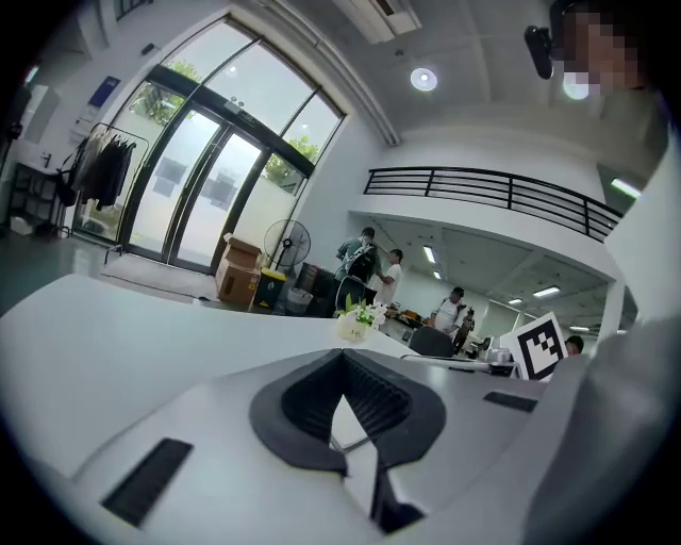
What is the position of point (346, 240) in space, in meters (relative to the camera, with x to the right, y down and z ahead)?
(0.140, -0.762, 3.826)

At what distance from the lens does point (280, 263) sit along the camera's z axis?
2648 mm

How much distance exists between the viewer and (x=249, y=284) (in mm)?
2024

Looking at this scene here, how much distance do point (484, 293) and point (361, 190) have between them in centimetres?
556.1

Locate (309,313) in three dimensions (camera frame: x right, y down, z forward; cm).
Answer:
(-50.1, 67.0, 249.2)

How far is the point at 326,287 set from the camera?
283.5cm

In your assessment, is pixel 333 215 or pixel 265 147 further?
pixel 333 215

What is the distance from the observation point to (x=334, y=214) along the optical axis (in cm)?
336.9

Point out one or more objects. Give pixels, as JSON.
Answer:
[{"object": "railed mezzanine", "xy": [488, 191]}]

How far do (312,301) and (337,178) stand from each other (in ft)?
8.438

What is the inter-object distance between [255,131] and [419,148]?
3.510 m

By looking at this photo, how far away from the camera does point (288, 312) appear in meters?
2.277

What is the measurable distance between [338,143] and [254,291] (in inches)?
130.06

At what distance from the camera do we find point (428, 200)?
2502 mm

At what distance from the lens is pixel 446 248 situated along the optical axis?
3.656m

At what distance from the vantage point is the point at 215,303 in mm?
1627

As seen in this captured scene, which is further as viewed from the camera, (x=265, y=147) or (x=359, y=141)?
(x=359, y=141)

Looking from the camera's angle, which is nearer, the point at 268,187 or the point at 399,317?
the point at 268,187
